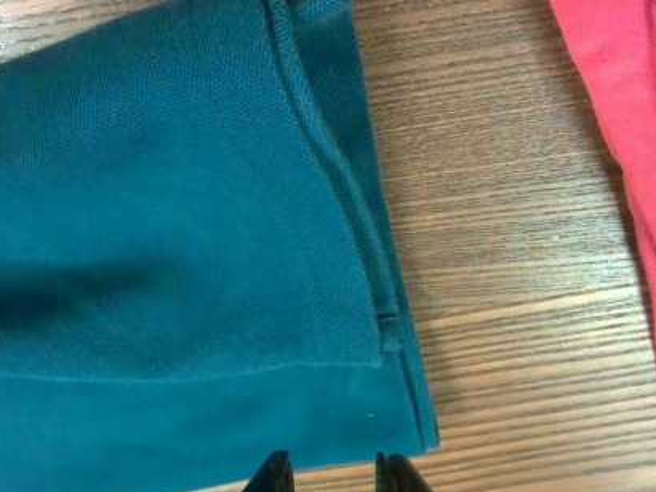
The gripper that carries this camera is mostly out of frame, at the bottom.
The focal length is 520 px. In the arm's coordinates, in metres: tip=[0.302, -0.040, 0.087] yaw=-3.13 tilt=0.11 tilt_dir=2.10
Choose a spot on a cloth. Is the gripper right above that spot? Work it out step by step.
Cloth: at (125, 321)
Going straight down, the gripper lands at: (334, 263)
Gap right in the picture ≈ -0.070 m
Gap up in the picture ≈ -0.020 m
Picture right, in the arm's axes = (cos(yaw), sin(yaw)) = (cos(-3.13), sin(-3.13)) = (-1.000, -0.012)
Picture up, in the arm's axes = (-sin(yaw), cos(yaw)) = (0.012, -1.000)
Move = gap right × picture right + gap up × picture up = -0.070 × (-1.000, -0.012) + (-0.020) × (0.012, -1.000) = (0.070, 0.021) m
New position = tip + move = (0.302, -0.040) + (0.070, 0.021) = (0.372, -0.019) m
Distance to move = √(0.070² + 0.021²) = 0.073 m
Lined up (within 0.02 m)? 0.073 ≥ 0.02, so no
